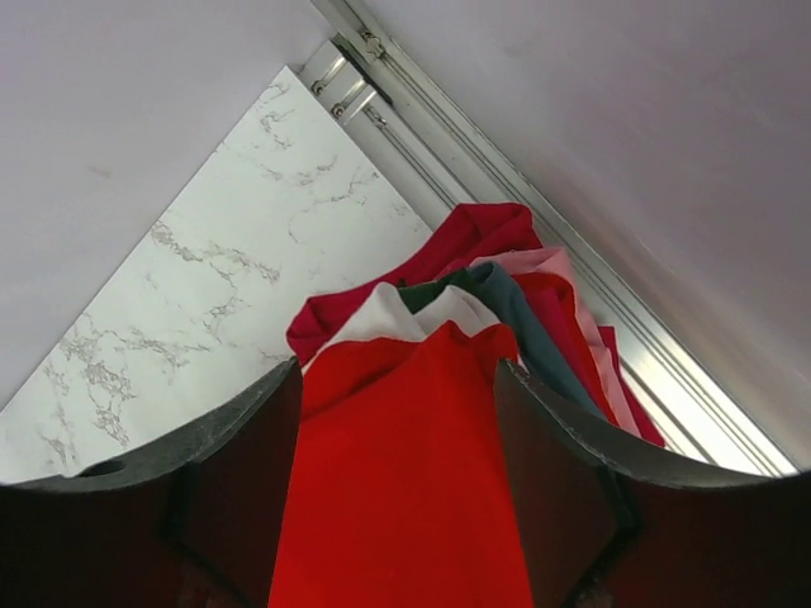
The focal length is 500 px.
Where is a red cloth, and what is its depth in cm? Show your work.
Pixel: (477, 231)
Opposite edges: (287, 332), (528, 211)
Size in the image = sqrt((528 - 287)^2 + (332 - 211)^2) = 270 px
Actual size ≈ 21.3 cm
Distance from the camera = focal length * actual size / size in the image = 500 * 21.3 / 270 = 39.4 cm
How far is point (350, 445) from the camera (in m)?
0.208
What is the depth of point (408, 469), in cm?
20.0
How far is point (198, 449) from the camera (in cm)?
8.4
